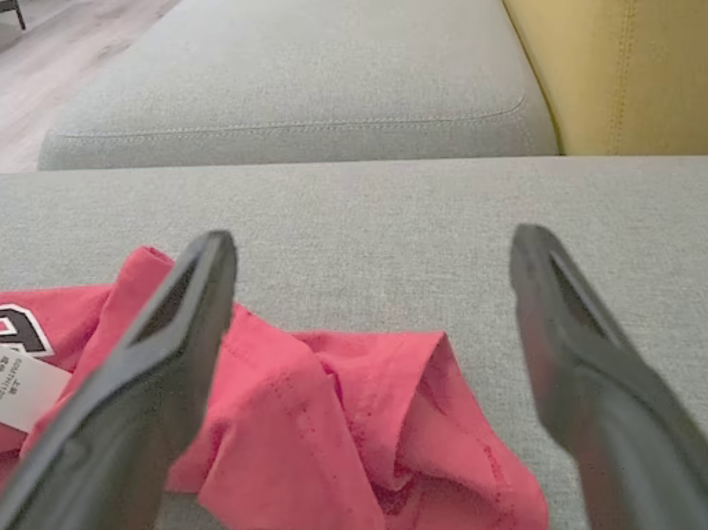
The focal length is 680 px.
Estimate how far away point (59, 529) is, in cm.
6.3
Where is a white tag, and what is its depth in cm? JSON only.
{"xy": [15, 386], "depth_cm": 26.2}
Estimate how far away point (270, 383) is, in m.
0.220
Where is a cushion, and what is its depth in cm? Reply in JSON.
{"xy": [335, 55], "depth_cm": 77.1}
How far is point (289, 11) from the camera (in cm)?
92.8
